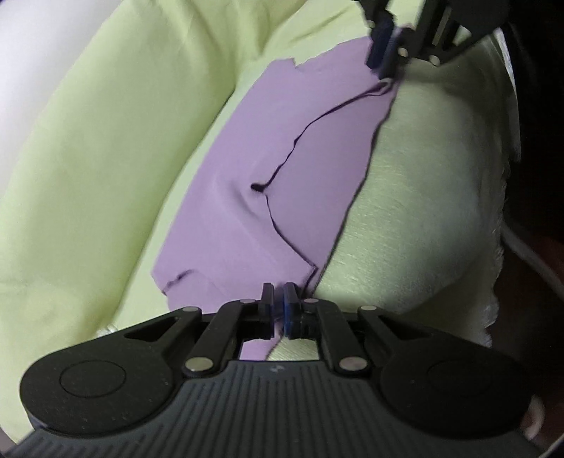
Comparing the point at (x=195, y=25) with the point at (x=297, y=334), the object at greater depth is the point at (x=195, y=25).
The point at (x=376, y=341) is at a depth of 72mm.
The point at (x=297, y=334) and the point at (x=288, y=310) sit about 11mm from each other.
